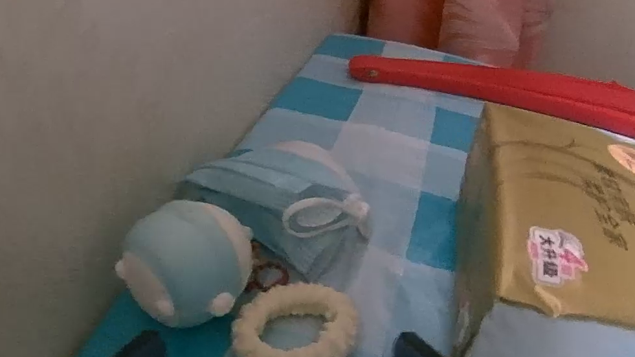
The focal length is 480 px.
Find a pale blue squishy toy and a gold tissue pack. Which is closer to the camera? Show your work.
Pale blue squishy toy: pixel (183, 273), depth ≈ 16.5 cm
Gold tissue pack: pixel (578, 238), depth ≈ 14.3 cm
Comparison: 14.3 < 16.5
Closer to the camera: gold tissue pack
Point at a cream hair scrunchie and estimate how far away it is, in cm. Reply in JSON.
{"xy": [294, 332], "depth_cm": 19.0}
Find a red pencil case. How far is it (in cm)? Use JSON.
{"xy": [500, 92], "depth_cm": 36.1}
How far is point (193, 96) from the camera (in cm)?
22.7
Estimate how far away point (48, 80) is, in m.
0.131
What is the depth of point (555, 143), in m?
0.192
